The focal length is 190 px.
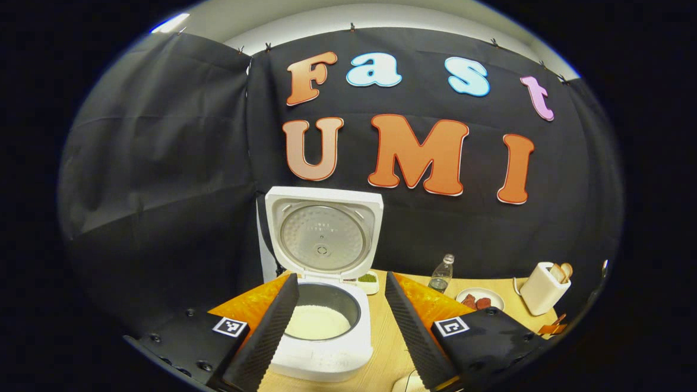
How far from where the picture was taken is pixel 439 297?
94 mm

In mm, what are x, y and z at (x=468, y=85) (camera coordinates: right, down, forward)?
(448, -468, 481)

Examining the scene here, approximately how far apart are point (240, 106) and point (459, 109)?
1.055 meters

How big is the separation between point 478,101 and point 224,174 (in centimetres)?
113.5

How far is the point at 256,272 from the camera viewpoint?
1.036 m

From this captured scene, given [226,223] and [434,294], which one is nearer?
[434,294]

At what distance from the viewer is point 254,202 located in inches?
38.56

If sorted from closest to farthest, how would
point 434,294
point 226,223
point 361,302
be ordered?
point 434,294, point 361,302, point 226,223

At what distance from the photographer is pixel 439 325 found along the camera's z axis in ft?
0.198

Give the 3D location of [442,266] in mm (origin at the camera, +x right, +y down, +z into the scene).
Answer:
(256, 215, 437)

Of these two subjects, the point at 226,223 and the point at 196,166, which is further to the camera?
the point at 226,223

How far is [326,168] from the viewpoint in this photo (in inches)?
31.51

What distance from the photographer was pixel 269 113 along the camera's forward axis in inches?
34.45

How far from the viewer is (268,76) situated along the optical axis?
835 mm

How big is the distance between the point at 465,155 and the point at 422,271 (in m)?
0.545

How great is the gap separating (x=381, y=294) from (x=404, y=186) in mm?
443

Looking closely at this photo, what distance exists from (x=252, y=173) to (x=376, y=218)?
0.861 meters

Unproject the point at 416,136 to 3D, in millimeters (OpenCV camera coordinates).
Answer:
(237, -233, 602)

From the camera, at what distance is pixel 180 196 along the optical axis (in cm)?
52.9

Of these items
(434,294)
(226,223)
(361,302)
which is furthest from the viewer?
(226,223)

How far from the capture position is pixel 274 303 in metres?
0.091

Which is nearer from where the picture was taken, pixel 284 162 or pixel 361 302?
pixel 361 302

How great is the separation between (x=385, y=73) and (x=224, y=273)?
1.294 metres
